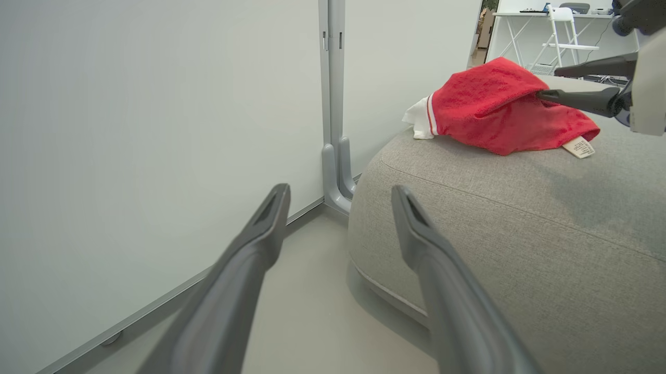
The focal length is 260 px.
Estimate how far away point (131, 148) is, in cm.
35.6
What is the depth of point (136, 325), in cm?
48.4
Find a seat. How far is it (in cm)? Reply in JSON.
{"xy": [560, 14], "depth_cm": 240.4}
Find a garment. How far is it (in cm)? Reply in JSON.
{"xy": [484, 109], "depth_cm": 31.2}
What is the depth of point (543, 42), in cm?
304.3
